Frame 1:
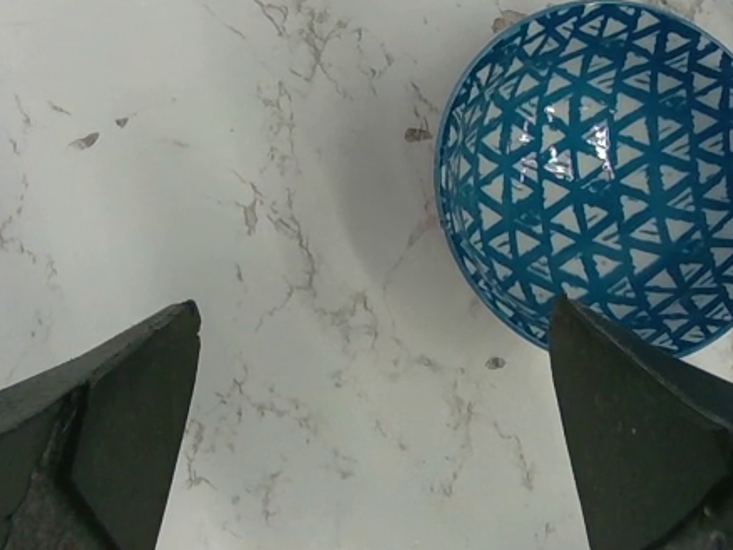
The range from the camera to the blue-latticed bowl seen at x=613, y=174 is 0.250 m.
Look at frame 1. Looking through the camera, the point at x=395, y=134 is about 0.256 m away.
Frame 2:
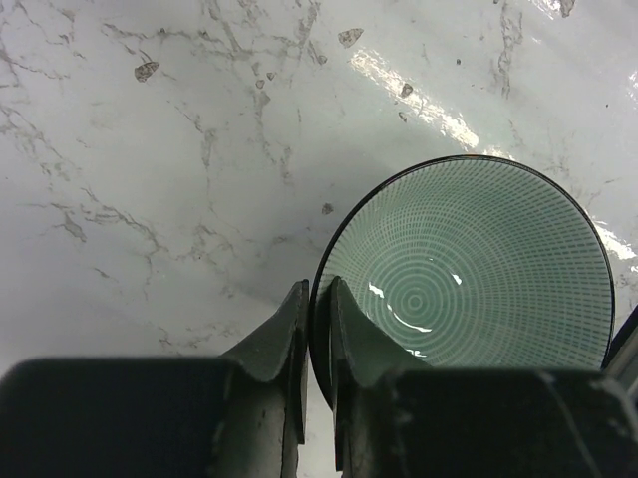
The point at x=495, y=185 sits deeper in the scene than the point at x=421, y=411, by 0.107 m.
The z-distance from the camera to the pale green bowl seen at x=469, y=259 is 0.167 m.
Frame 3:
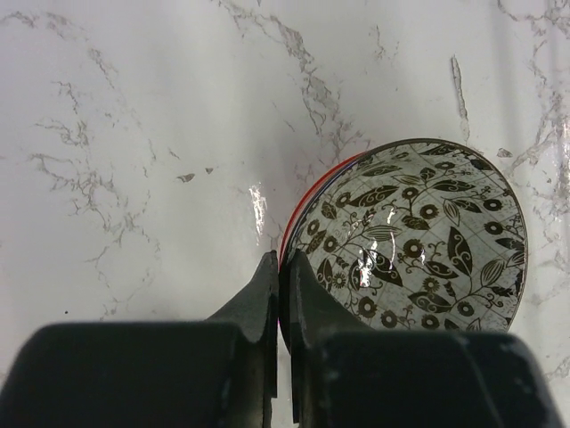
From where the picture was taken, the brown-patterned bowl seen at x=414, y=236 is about 0.178 m away.
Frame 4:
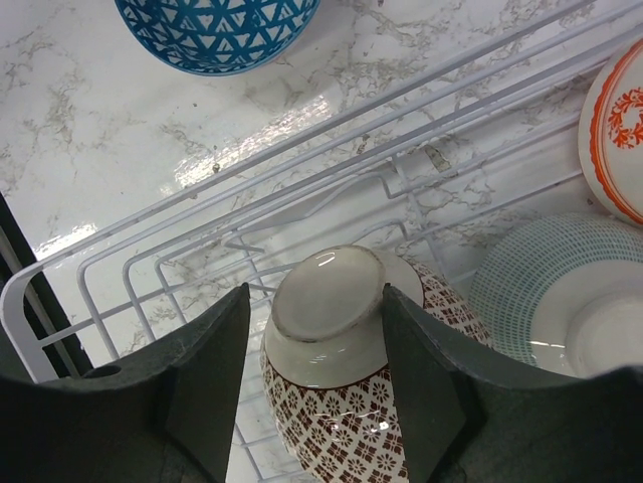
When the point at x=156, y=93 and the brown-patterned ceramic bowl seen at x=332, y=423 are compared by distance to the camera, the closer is the brown-patterned ceramic bowl seen at x=332, y=423.
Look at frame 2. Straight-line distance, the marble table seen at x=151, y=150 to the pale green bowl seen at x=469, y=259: 0.142 m.
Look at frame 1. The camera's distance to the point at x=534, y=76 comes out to 0.231 m.
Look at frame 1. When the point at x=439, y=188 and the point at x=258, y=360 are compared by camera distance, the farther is the point at x=258, y=360.
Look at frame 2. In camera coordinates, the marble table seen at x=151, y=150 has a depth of 0.162 m.
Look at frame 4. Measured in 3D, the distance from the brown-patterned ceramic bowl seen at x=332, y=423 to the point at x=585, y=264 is 0.138 m.
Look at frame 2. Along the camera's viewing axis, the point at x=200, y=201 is 0.170 m out.
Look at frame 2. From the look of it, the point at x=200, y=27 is 0.156 m from the camera.
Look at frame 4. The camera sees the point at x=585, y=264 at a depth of 0.183 m.
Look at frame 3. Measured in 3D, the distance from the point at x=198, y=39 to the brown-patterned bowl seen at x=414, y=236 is 0.165 m.
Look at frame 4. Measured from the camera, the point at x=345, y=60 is 0.245 m away.
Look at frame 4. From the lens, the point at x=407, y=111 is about 0.244 m away.
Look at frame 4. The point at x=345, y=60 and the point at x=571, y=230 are 0.162 m apart.
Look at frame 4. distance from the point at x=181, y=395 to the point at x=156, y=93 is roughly 0.246 m
